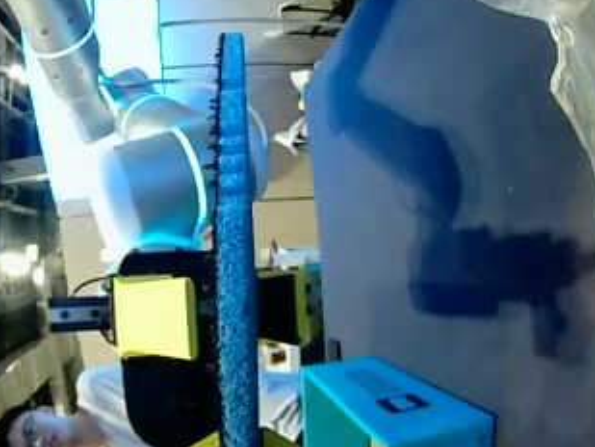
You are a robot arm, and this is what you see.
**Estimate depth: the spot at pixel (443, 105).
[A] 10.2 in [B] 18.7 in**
B

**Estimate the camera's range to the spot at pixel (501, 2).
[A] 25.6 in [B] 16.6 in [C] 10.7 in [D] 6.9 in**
D

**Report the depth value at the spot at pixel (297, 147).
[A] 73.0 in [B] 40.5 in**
A

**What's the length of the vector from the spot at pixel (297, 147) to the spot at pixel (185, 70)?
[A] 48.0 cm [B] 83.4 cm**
B

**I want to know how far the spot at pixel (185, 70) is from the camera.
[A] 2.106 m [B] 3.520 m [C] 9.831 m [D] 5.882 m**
A

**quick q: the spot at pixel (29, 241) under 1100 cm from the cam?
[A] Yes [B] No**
A

